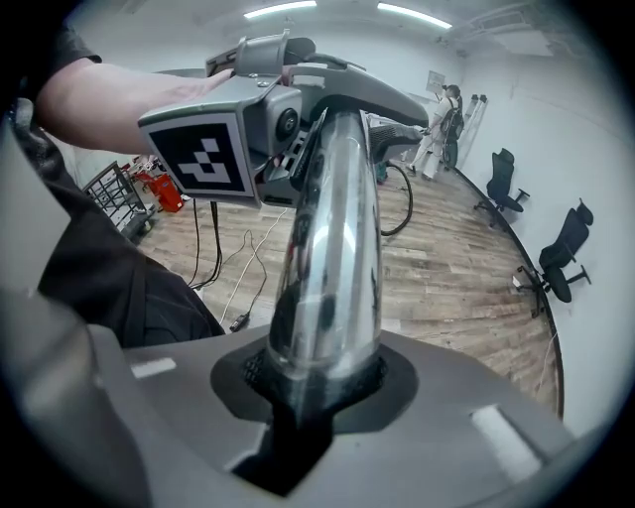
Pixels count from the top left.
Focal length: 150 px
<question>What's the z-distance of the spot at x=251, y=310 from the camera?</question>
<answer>approximately 87.5 centimeters</answer>
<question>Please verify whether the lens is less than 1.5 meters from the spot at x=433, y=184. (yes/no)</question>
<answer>no</answer>
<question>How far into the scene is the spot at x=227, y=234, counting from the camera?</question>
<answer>approximately 128.6 centimeters</answer>
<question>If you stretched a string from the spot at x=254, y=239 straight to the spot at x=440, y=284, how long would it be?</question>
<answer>approximately 156.4 centimeters</answer>
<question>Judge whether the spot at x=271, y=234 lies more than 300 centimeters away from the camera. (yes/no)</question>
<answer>no</answer>
